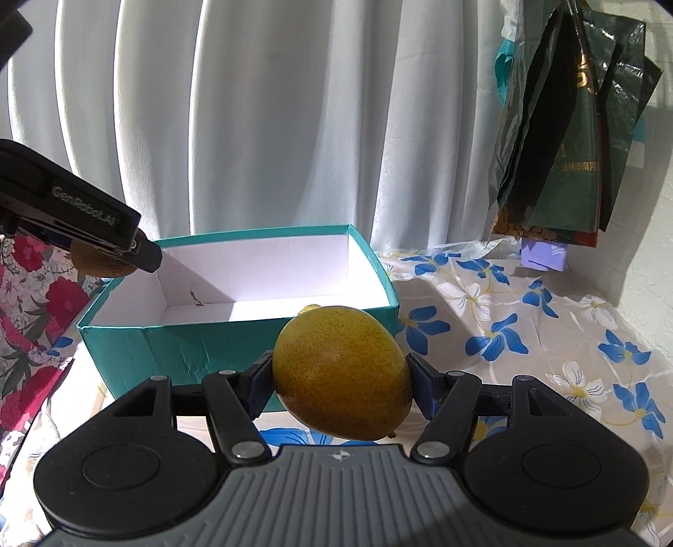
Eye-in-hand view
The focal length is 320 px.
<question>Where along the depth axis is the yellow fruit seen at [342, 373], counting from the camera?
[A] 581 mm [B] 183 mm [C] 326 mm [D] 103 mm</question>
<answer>[D]</answer>
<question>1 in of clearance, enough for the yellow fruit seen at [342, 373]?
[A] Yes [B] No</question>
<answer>[B]</answer>
